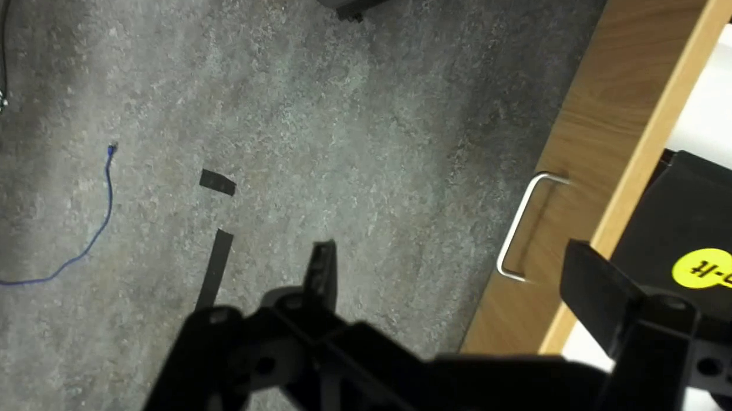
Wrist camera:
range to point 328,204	49.2 in
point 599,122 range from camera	14.3 in
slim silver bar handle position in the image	516,223
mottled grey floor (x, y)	364,145
